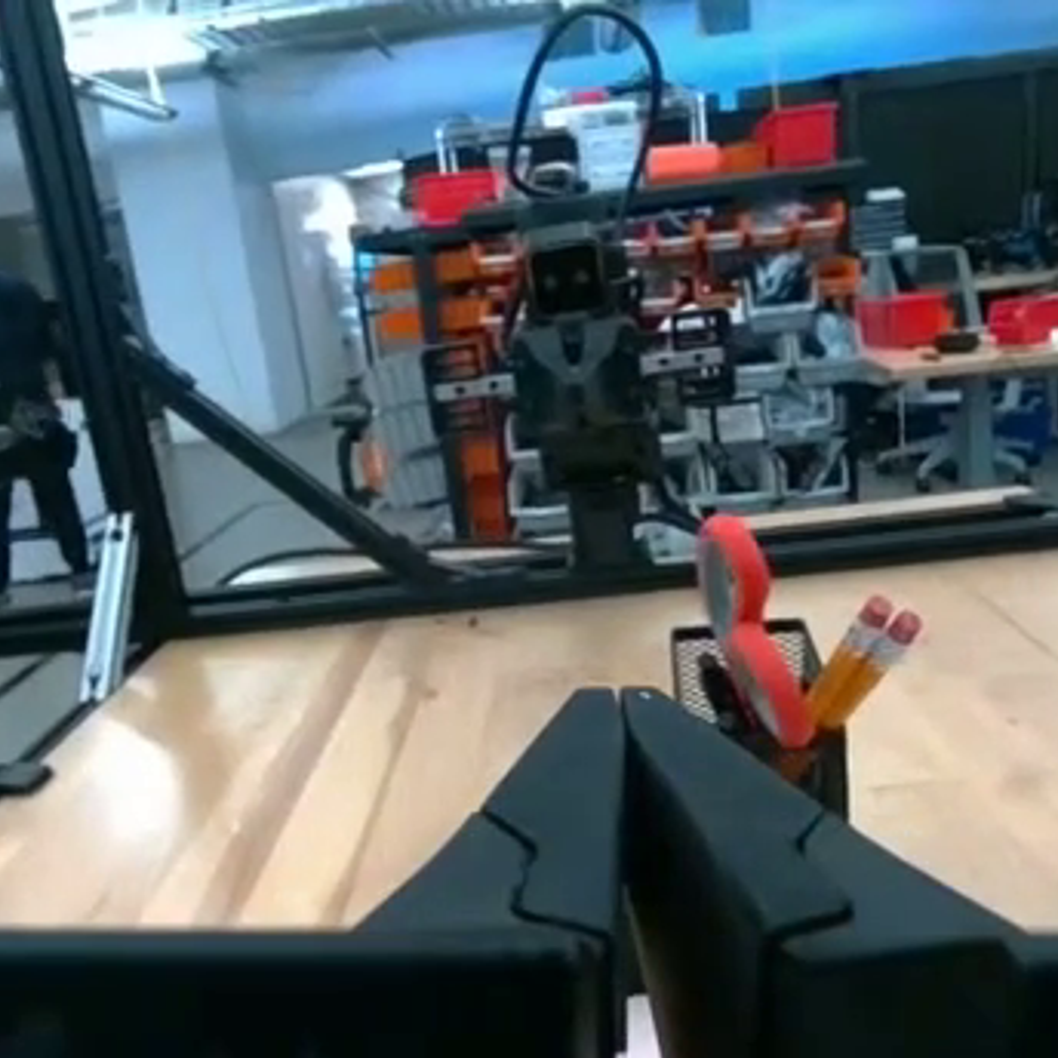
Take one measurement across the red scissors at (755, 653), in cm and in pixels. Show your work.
Actual size ≈ 7.1 cm
Endpoints: (716, 514), (781, 742)
Apparent size = √((781 − 716)² + (742 − 514)²) = 237 px
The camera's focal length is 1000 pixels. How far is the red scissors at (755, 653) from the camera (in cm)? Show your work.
Depth = focal length × actual size ÷ apparent size = 1000 × 7.1 ÷ 237 = 30.0 cm
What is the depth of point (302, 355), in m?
4.756
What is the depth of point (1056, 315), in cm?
219.1
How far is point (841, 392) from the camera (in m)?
2.158
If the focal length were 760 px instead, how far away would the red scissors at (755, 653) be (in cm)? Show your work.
Depth = focal length × actual size ÷ apparent size = 760 × 7.1 ÷ 237 = 22.8 cm
